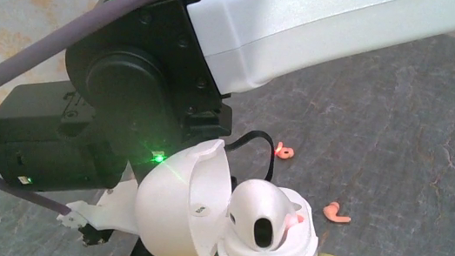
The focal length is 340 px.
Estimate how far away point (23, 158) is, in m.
0.199
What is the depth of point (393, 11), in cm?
15.0
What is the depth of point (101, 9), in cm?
13.2
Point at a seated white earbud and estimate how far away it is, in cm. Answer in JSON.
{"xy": [262, 211], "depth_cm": 6.3}
